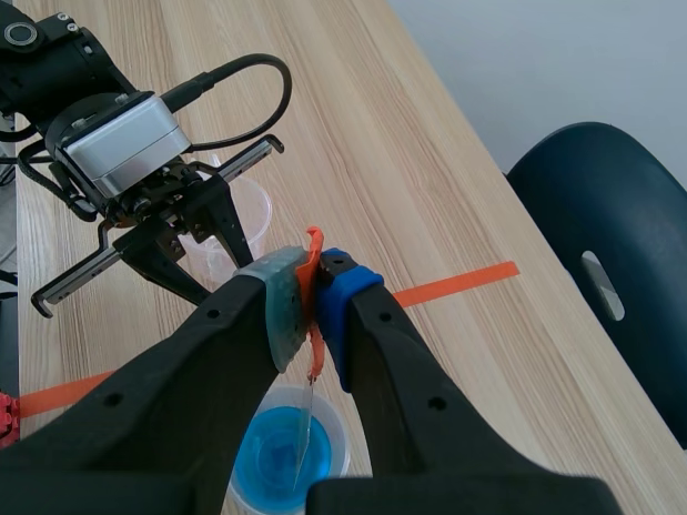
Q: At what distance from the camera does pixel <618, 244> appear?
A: I'd estimate 57.3 cm.
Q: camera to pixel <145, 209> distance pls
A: Pixel <145, 209> sits about 26.0 cm away.
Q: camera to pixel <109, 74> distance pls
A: 25.9 cm.
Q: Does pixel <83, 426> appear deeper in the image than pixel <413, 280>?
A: No.
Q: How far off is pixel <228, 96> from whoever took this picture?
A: Pixel <228, 96> sits about 59.8 cm away.
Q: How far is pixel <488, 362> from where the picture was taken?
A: Roughly 45.5 cm.
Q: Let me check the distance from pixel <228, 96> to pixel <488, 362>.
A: That's roughly 47.9 cm.
